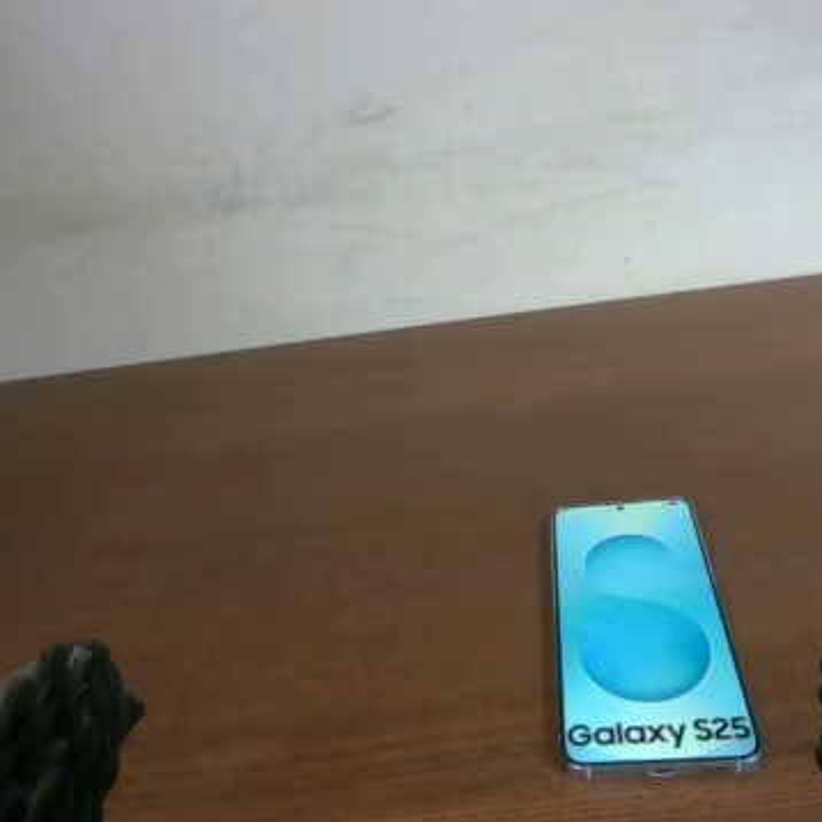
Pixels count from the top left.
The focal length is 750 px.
Which way must you shift to be aligned with the phone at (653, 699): left or right?
Answer:
right
On the wrist camera, does the arm need to shift up or down to be pointed dead at the phone?
Answer:
down
Compute the distance along the gripper's forward axis from the finger tips to the phone.
Answer:
133 mm
